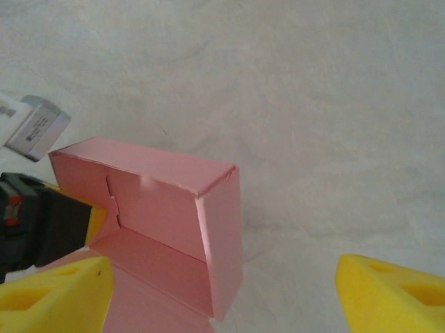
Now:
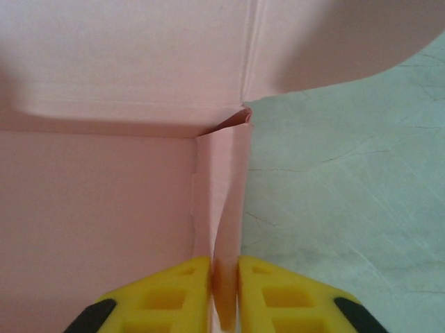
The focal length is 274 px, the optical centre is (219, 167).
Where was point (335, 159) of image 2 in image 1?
[290, 185]
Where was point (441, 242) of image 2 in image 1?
[340, 224]
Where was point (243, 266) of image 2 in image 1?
moved
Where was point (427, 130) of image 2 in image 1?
[333, 173]
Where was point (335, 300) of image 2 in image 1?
on the gripper
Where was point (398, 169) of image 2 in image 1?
[319, 190]
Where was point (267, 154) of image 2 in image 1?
[261, 182]
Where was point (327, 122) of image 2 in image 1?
[287, 170]
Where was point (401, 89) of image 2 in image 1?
[321, 156]
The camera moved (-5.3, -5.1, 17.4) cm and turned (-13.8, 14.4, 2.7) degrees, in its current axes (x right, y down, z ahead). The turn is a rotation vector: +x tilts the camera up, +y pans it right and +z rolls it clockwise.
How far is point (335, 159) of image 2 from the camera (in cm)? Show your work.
Match in image 1: (290, 185)
Lens distortion: small
Without the rotation = (290, 185) rotated by (13.8, -14.4, -2.7) degrees = (219, 117)
Shift in x = 219 − 335 = -116 px
Pixels from centre = 219 − 219 = 0 px
Depth = (focal length × move right − pixels from centre × move ahead) ÷ shift = (274 × (-5.3) − 0 × 17.4) ÷ (-116) = (-1452.2 − 0) ÷ (-116) = -1452.2 ÷ (-116) = 12.5 cm
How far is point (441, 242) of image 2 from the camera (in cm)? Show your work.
Match in image 1: (340, 224)
Lens distortion: small
Without the rotation = (340, 224) rotated by (13.8, -14.4, -2.7) degrees = (264, 152)
Shift in x = 264 − 441 = -177 px
Pixels from centre = 264 − 219 = 45 px
Depth = (focal length × move right − pixels from centre × move ahead) ÷ shift = (274 × (-5.3) − 45 × 17.4) ÷ (-177) = (-1452.2 − 783) ÷ (-177) = -2235.2 ÷ (-177) = 12.6 cm
